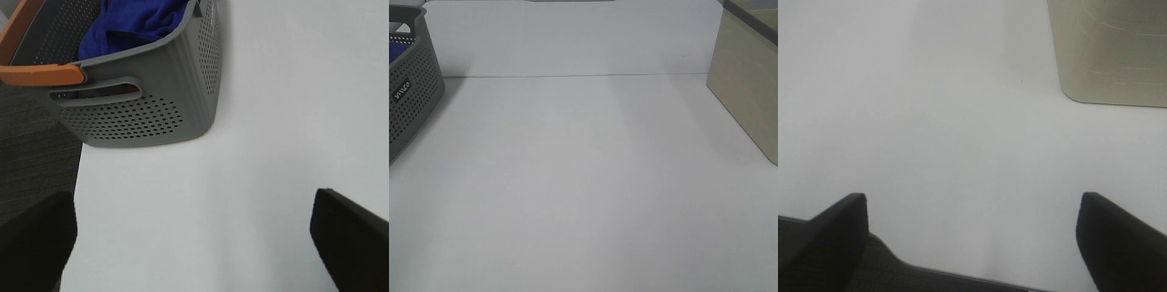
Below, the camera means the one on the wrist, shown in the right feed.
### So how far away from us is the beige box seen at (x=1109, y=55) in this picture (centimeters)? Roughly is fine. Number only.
35

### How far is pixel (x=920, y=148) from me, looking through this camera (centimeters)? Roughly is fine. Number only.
39

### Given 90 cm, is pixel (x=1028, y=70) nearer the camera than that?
Yes

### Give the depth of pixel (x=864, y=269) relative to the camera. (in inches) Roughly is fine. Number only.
12

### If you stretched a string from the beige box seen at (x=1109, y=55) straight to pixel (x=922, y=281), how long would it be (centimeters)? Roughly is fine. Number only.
32

